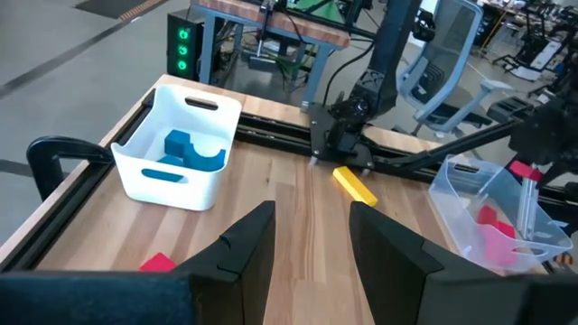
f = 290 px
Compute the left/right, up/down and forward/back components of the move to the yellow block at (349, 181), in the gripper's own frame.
Right: 9.4 cm / down: 15.2 cm / forward: 38.8 cm.

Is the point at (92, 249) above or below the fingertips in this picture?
Below.

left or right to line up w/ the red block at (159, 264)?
Left.

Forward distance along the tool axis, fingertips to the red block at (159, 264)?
16.8 cm.

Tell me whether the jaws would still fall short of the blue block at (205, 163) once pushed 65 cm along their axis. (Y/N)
N.

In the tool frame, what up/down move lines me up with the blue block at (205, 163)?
Down: 9.5 cm.

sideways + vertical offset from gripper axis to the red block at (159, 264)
Left: 15.7 cm / down: 15.8 cm.

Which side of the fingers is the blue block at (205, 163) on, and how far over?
Left: 14.2 cm.

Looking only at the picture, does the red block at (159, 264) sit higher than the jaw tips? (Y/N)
N.

